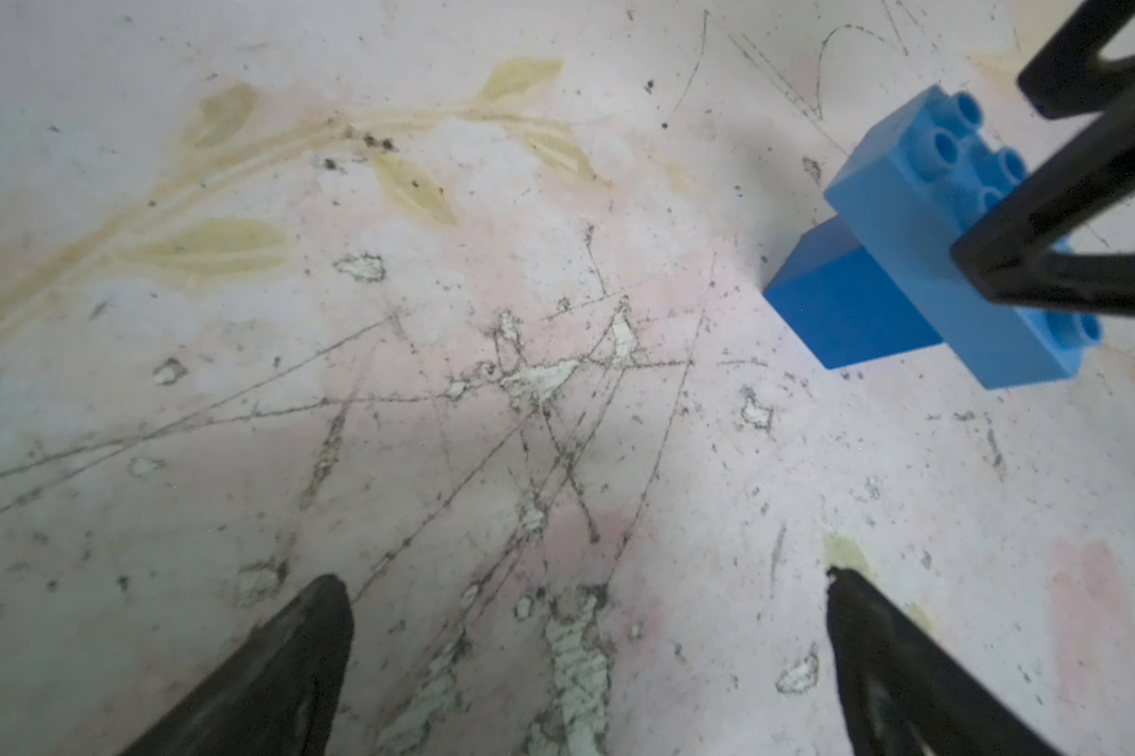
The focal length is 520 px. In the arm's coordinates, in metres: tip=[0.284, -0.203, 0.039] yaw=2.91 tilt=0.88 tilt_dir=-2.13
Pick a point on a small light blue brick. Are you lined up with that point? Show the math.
Small light blue brick: pixel (925, 178)
Spot straight below the gripper: (548, 585)
Offset right in the image ≈ 0.065 m
Offset up in the image ≈ 0.078 m
Image right, in the arm's axes = (cos(yaw), sin(yaw)) = (cos(2.91), sin(2.91)) = (-0.973, 0.230)
Image up, in the arm's axes = (-sin(yaw), cos(yaw)) = (-0.230, -0.973)
Move = offset right * image right + offset up * image up = 0.065 * (-0.973, 0.230) + 0.078 * (-0.230, -0.973) = (-0.081, -0.061) m
Goal = tip + move = (0.284, -0.203) + (-0.081, -0.061) = (0.203, -0.264) m
Length of the move = sqrt((-0.081)^2 + (-0.061)^2) = 0.101 m
Lined up (within 0.02 m)? 0.101 >= 0.02, so no
